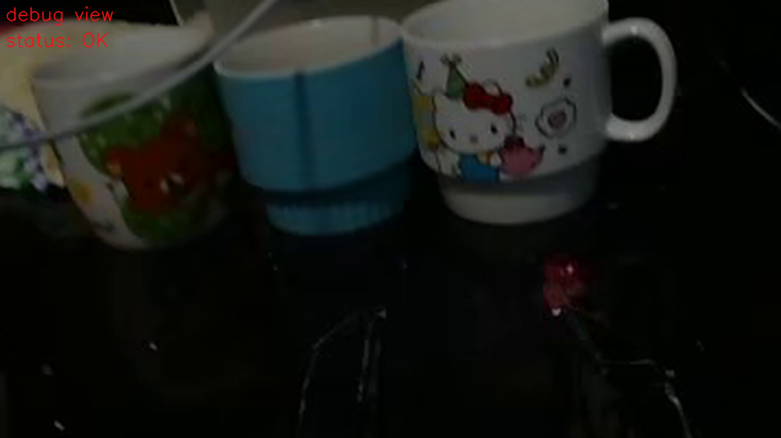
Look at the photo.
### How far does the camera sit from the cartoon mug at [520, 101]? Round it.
34cm

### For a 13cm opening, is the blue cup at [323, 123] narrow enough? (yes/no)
Yes

